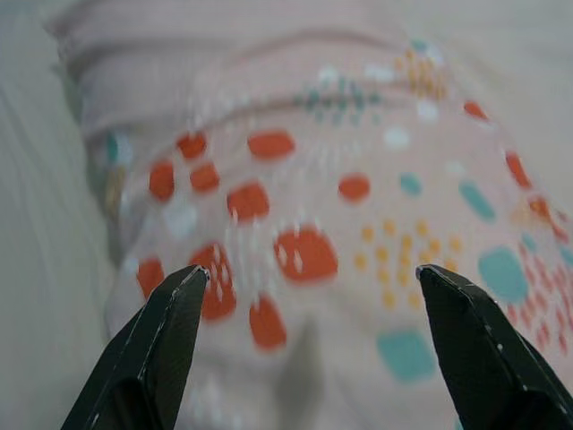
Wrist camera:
Question: Is the distance from the camera to pixel [112, 124] smaller than the distance from the camera to pixel [308, 90]?
Answer: No

Question: What's the camera's distance to pixel [335, 58] (centimetres)? A rough figure will do.
Answer: 26

Question: Work out which of pixel [386, 399] and pixel [468, 213] is closer to the camera.
Answer: pixel [386, 399]

Question: Looking at this photo, what's the depth of pixel [314, 342] (centimetres)? A rough figure will do.
Answer: 17

Question: Next, the distance between pixel [386, 399] and pixel [314, 342]. Give it in centimetres. A rough figure will do.
Answer: 4

